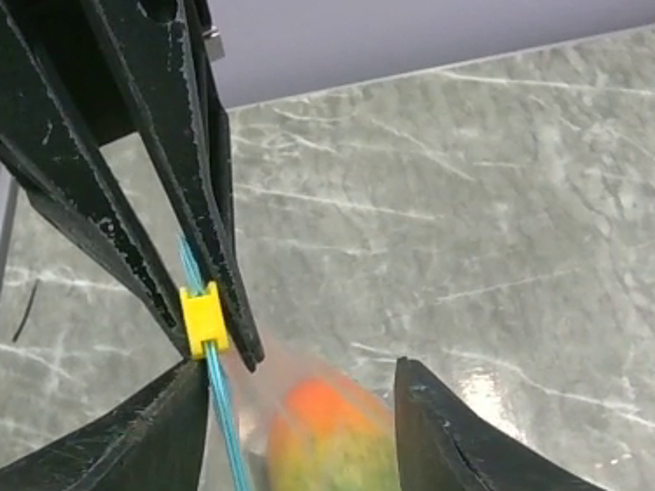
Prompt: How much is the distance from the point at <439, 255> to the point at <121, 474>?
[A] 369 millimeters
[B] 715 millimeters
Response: A

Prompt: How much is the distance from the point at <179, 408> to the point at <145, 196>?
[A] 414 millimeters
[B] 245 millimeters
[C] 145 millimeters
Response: A

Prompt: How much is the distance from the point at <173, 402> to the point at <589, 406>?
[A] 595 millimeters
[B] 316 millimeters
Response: B

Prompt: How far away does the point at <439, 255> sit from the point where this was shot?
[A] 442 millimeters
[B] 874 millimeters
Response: A

